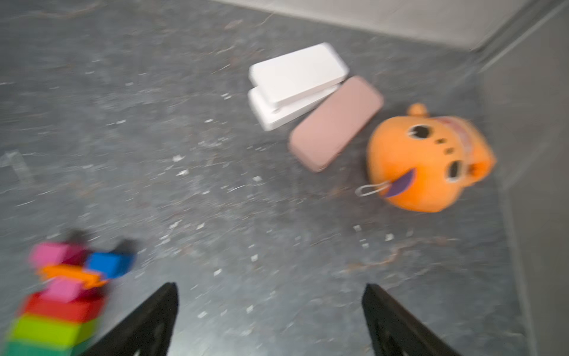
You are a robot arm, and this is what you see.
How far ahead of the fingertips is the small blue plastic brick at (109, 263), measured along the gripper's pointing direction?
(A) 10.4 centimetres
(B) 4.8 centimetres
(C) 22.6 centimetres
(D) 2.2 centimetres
A
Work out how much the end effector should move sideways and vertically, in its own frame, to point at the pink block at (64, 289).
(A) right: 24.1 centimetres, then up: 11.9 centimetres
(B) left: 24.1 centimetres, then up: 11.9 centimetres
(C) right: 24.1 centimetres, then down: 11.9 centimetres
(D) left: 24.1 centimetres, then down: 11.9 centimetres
D
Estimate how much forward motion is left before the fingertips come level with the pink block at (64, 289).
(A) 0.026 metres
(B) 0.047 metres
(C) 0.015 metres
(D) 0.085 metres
D
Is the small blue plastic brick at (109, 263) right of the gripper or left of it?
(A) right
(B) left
B
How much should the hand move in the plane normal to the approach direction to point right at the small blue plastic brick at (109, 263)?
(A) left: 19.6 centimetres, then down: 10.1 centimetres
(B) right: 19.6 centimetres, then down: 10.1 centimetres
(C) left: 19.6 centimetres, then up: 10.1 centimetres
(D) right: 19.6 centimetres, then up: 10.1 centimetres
A
